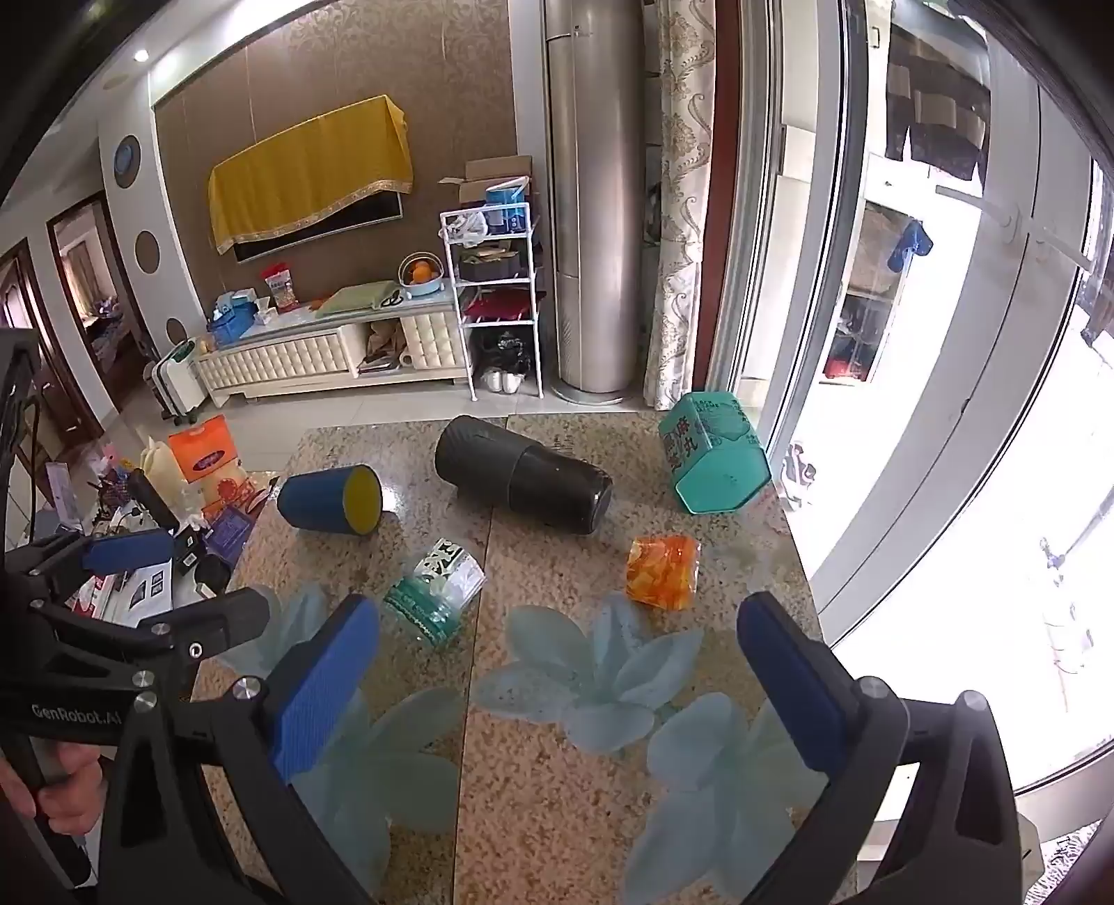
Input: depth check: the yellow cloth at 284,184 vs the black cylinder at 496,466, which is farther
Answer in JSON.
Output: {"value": "yellow cloth"}
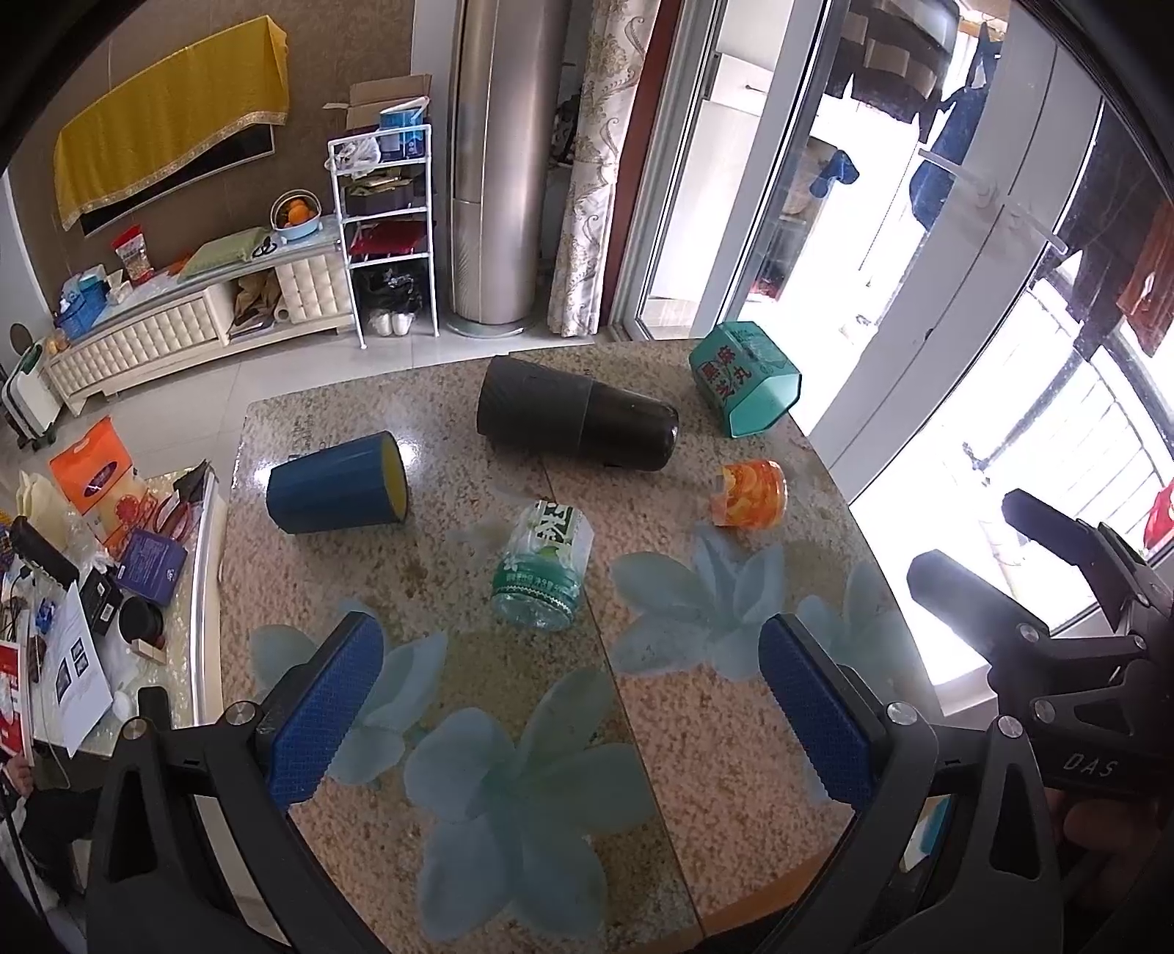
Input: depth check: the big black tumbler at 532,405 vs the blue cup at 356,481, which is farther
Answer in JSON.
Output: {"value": "big black tumbler"}
